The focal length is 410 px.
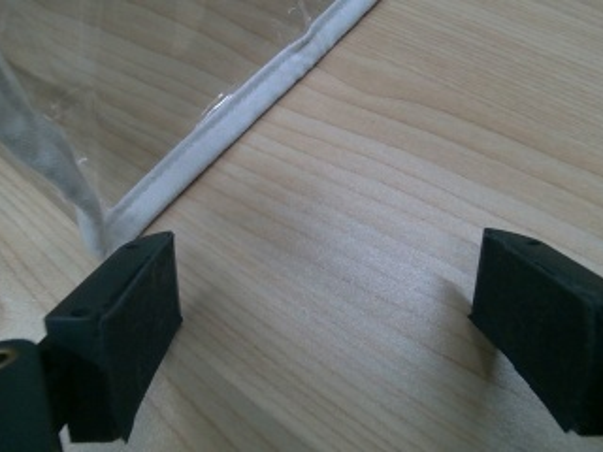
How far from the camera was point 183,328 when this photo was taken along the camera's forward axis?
10.3 centimetres

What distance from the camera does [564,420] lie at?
0.219 feet

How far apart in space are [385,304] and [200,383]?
0.050 meters

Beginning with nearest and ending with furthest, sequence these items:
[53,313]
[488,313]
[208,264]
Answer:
[53,313] < [488,313] < [208,264]

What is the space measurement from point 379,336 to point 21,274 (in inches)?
3.80

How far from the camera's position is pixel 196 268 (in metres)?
0.111

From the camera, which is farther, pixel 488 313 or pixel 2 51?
pixel 2 51

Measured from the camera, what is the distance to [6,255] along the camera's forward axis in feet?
0.361

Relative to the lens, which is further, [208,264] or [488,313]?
[208,264]

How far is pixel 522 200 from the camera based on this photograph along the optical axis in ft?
0.408

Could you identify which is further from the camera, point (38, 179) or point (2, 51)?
point (2, 51)

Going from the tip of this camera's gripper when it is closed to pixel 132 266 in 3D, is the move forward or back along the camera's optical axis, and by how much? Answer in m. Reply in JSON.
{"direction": "back", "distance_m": 0.038}

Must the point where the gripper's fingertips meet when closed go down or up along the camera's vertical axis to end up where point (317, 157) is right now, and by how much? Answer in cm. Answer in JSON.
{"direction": "up", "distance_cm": 3.0}

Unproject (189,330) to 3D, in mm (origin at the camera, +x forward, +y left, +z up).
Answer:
(103, 28, -26)

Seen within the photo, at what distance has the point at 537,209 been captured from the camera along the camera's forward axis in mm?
123

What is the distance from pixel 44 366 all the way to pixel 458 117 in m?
0.134

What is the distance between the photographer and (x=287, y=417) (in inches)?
3.71

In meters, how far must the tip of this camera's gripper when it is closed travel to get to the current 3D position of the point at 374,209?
0.022

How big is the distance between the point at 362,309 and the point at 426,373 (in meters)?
0.022

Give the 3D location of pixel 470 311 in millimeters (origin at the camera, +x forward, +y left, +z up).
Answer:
(107, -44, -22)

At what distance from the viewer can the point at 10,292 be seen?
10.5 cm

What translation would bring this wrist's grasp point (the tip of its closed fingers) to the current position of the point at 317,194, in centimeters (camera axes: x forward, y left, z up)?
(1.1, 0.2, 1.8)

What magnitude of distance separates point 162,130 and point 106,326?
8.8 cm

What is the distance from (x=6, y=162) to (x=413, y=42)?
0.148 metres

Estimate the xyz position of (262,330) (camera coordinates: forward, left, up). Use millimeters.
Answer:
(103, 10, -27)

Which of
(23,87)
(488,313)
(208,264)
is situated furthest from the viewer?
(23,87)

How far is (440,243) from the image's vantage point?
117 mm
